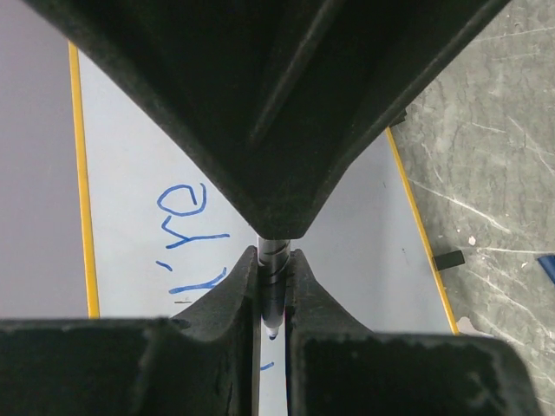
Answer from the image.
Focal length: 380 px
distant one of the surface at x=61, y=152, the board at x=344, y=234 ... The surface at x=61, y=152
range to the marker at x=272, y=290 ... 99 mm
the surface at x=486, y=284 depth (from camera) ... 330 mm
